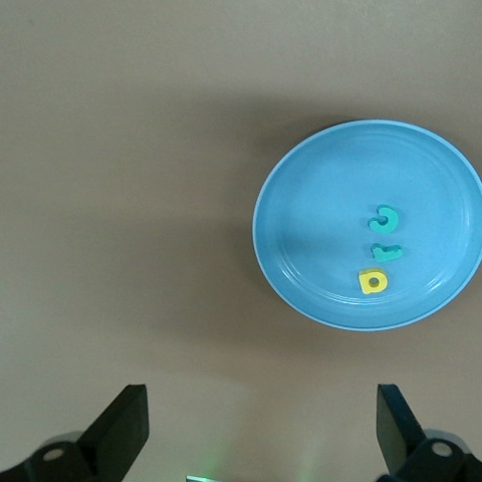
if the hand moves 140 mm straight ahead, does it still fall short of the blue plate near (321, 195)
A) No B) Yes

B

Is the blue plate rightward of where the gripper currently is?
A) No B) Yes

B

